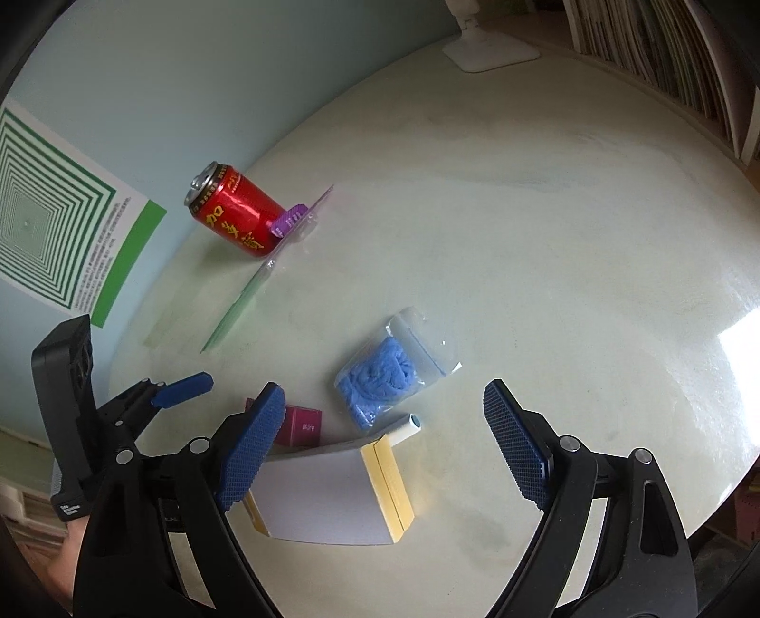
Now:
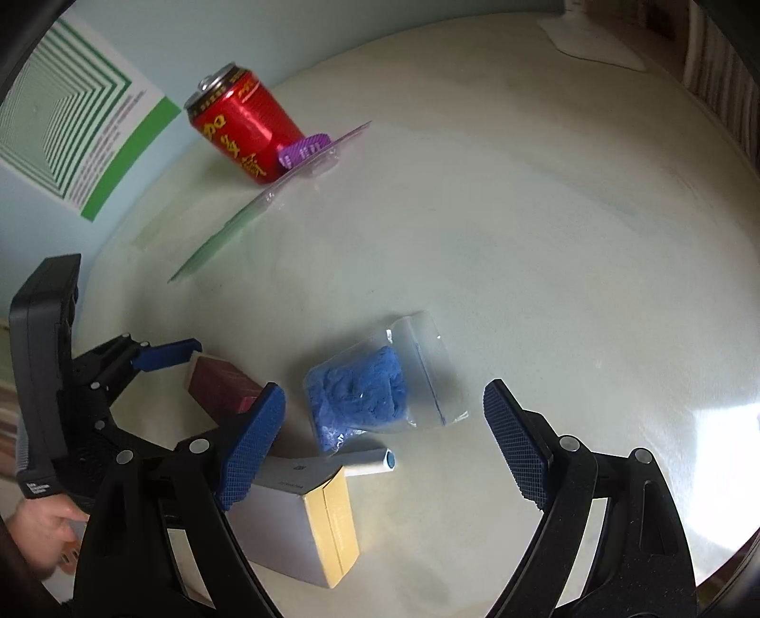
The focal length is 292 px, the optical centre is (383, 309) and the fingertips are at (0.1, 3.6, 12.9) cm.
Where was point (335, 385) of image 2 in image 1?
[358, 375]
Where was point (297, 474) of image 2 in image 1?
[347, 446]
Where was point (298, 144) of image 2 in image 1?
[283, 217]
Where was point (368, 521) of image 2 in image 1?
[414, 482]
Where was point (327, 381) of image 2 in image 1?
[352, 376]
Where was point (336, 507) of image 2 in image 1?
[387, 466]
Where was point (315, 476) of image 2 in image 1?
[359, 442]
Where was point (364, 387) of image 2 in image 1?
[379, 367]
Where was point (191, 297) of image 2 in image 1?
[223, 361]
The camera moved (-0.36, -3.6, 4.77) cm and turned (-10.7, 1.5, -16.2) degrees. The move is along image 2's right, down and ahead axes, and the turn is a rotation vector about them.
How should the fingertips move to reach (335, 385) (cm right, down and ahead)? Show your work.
Match in image 1: (358, 375)
Lens distortion: small
Corrected for the turn = (358, 375) rotated by (10.7, -1.5, 16.2) degrees = (341, 310)
Shift in y = 310 - 385 = -75 px
Pixels from centre = 310 - 309 = 1 px
Depth = (focal length × move down - pixels from centre × move ahead) / shift = (292 × (-3.6) - 1 × 4.77) / (-75) = (-1051.2 - 4.77) / (-75) = -1055.97 / (-75) = 14.1 cm
Right of the camera ≈ -2.4 cm
Down from the camera ≈ 3.8 cm
From the fingertips = (right, down, depth) - fingertips = (-2.4, 3.8, 14.1) - (0.1, 3.6, 12.9) = (-2.5, 0.2, 1.2) cm
Between the fingers? maybe
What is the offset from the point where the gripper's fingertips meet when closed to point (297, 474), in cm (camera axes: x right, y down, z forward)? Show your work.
Match in image 1: (347, 446)
Lens distortion: too large to triangulate
Depth by eye ≈ 11.6 cm
Right of the camera ≈ -4.0 cm
Down from the camera ≈ 7.7 cm
From the fingertips = (right, down, depth) - fingertips = (-4.0, 7.7, 11.6) - (0.1, 3.6, 12.9) = (-4.1, 4.1, -1.3) cm
Between the fingers? no
